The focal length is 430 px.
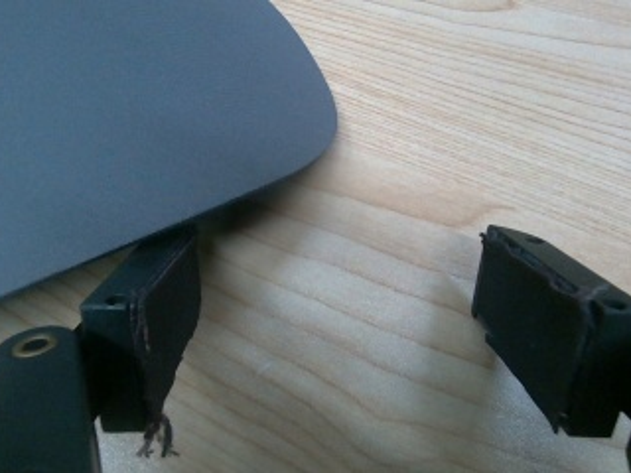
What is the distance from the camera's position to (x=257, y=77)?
0.449 ft

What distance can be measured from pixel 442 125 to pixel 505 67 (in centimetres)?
3.7

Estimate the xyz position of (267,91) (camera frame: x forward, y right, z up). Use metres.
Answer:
(0.136, -0.015, 0.046)

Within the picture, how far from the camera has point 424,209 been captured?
12.5 centimetres

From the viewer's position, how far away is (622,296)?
0.221 feet

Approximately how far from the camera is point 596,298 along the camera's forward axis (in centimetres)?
6.6

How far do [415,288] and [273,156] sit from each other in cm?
5.5

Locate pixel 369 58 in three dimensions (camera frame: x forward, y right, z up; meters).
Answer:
(0.153, 0.019, 0.064)

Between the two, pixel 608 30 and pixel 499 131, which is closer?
pixel 499 131

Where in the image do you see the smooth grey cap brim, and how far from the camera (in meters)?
(75, 127), 0.113 meters

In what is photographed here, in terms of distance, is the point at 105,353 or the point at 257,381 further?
the point at 257,381

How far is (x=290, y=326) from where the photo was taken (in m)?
0.108

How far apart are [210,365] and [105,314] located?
0.045 metres

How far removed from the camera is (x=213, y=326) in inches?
4.22

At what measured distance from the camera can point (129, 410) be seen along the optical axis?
67 mm

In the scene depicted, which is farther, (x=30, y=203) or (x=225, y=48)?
(x=225, y=48)

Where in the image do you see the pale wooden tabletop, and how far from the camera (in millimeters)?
(509,119), 142 millimeters

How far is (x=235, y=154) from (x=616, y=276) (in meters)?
0.109

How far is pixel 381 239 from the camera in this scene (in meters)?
0.120
